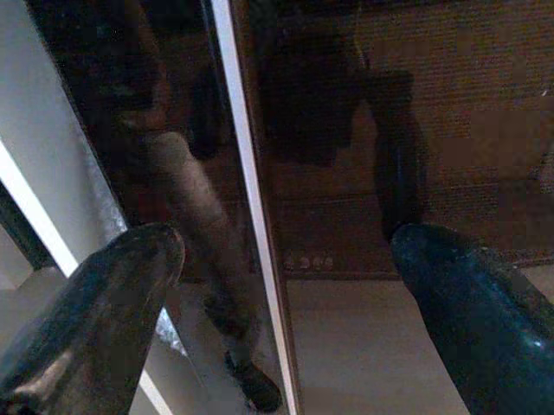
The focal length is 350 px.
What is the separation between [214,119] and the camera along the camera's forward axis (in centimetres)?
9.2

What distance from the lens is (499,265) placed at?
0.067 m

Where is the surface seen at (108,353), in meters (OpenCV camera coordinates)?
(-0.031, 0.027, 0.064)

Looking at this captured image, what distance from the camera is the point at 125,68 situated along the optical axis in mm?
87

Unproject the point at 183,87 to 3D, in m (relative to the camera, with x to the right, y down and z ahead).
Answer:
(-0.023, -0.029, 0.087)

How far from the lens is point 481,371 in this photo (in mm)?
64

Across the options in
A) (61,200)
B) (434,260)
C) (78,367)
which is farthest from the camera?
(61,200)

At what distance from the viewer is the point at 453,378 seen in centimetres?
7.3

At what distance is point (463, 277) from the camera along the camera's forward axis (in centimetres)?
7.0

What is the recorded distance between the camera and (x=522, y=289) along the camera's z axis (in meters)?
0.062

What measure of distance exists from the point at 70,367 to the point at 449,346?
0.232 ft

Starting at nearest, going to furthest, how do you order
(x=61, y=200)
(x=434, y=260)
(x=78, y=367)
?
1. (x=78, y=367)
2. (x=434, y=260)
3. (x=61, y=200)

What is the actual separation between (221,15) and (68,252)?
24.7cm

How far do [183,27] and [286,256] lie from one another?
0.083 m

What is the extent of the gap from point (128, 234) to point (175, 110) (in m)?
0.034

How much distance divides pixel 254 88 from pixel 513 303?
74mm

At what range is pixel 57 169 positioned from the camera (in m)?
0.255

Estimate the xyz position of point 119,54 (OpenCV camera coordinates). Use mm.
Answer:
(-38, -37, 85)

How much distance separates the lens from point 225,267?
0.126 meters

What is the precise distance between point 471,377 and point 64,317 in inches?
2.96

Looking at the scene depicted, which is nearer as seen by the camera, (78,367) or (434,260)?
(78,367)

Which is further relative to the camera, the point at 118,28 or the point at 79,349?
the point at 118,28

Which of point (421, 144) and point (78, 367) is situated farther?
point (421, 144)
